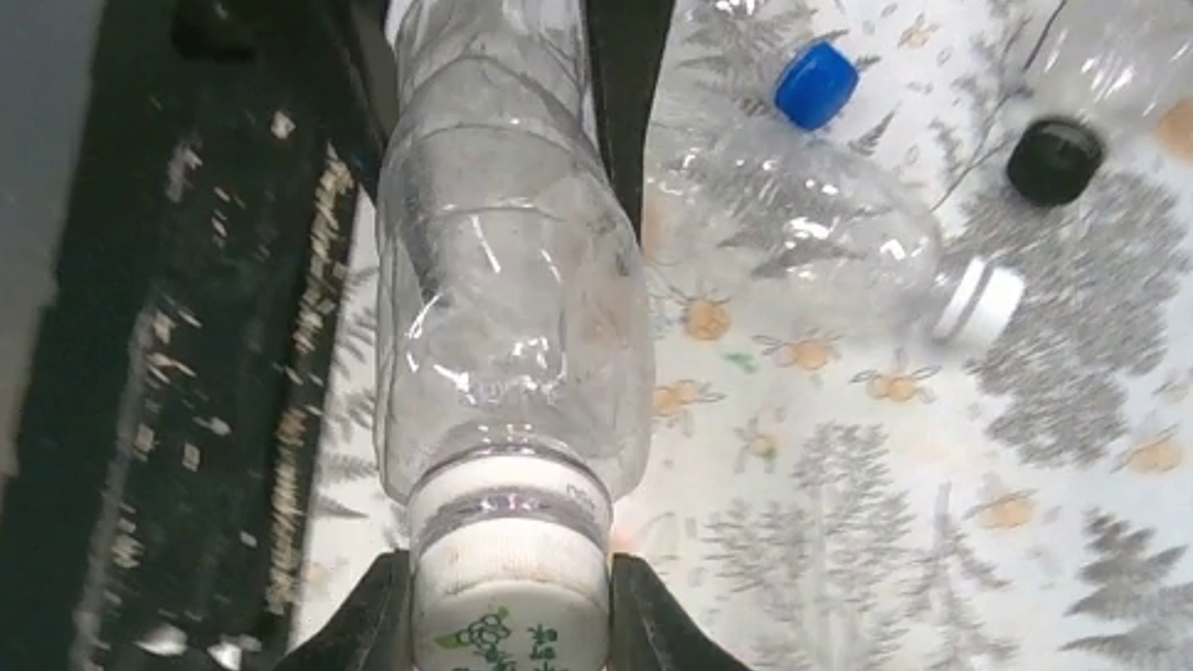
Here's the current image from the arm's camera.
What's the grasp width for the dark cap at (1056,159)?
About 2.9 centimetres.
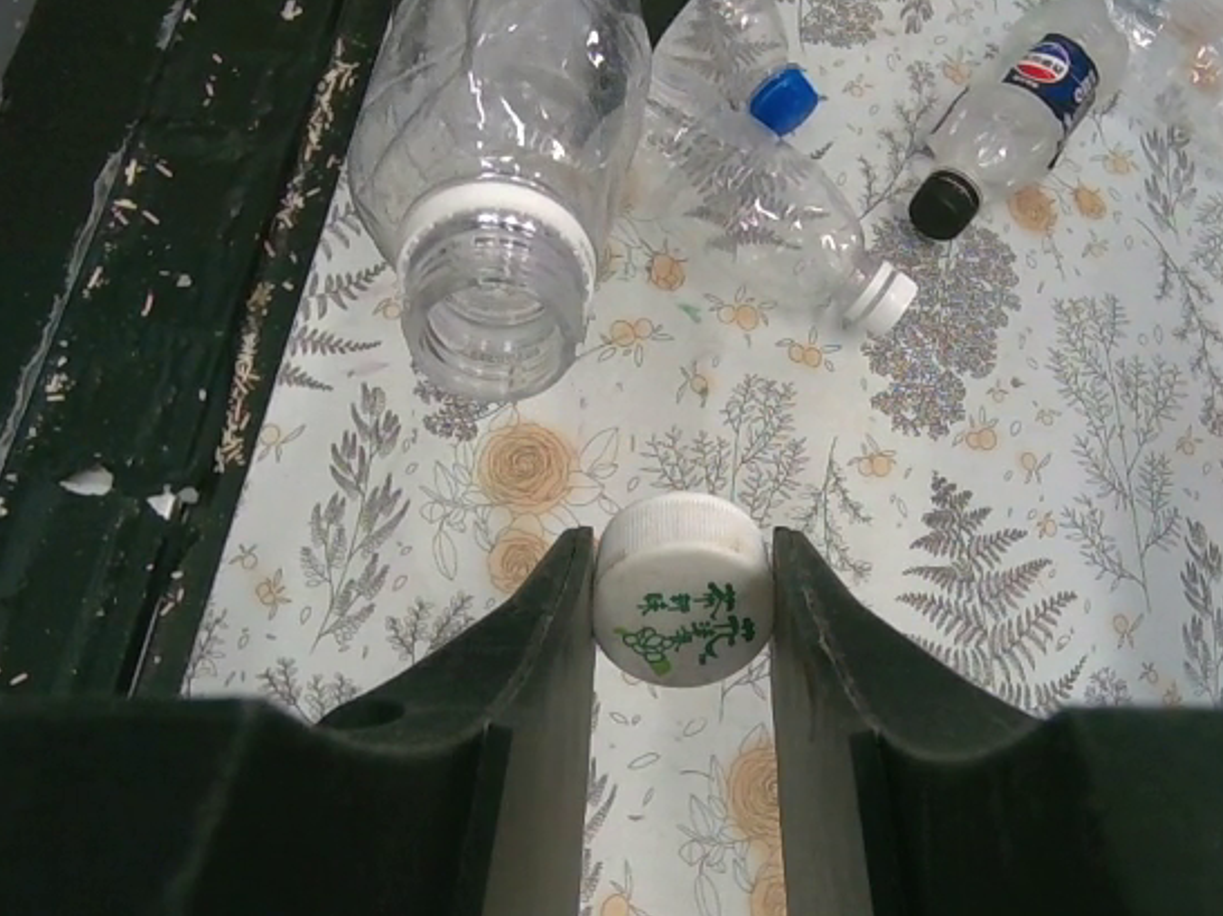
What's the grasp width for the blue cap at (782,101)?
About 2.7 centimetres.
